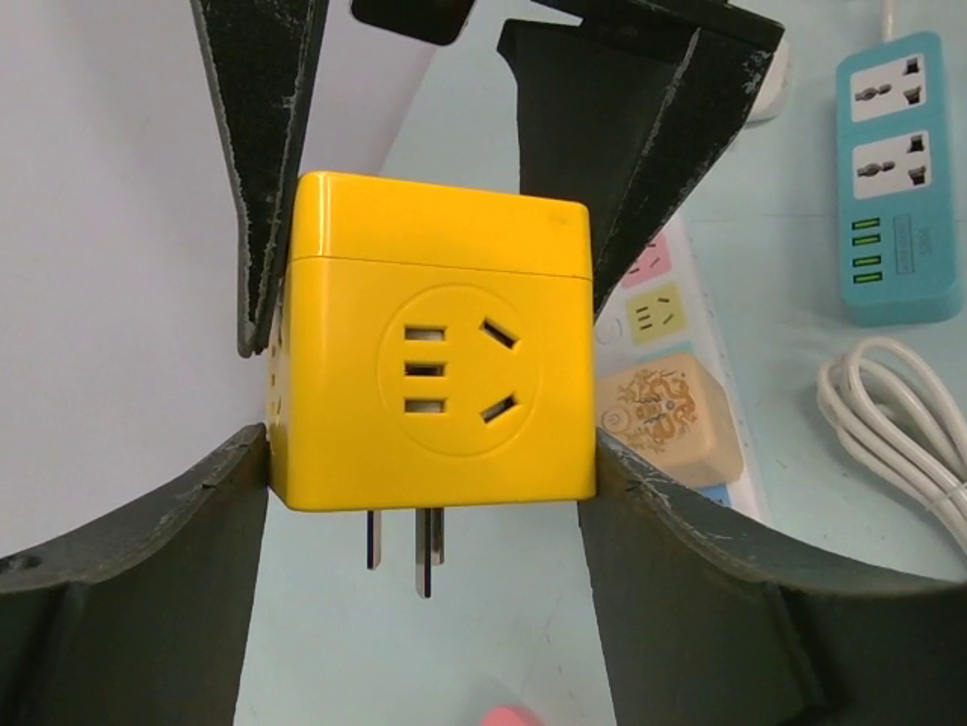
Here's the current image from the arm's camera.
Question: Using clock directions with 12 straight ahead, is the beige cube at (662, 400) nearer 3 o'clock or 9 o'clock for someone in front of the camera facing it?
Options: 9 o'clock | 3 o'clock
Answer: 9 o'clock

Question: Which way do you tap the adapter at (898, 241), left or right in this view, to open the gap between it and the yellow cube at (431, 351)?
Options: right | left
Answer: right

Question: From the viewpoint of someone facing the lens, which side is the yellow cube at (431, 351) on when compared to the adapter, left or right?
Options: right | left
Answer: right

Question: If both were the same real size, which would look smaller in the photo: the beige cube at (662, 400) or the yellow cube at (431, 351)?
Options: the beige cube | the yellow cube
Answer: the beige cube

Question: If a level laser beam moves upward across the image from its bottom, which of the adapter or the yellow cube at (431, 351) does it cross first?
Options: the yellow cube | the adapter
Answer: the yellow cube

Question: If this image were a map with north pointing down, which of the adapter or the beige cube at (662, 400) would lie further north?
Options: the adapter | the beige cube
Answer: the beige cube

